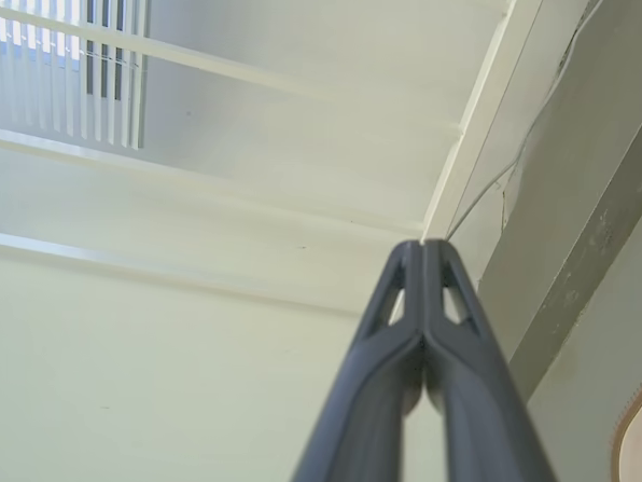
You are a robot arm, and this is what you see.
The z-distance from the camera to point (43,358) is 38 in.
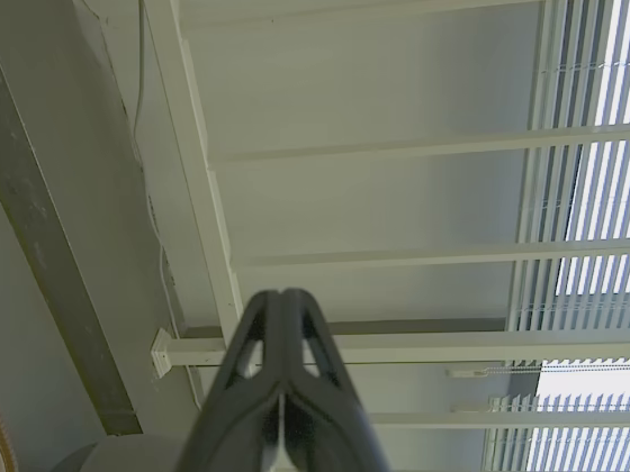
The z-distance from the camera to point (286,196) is 41 in.
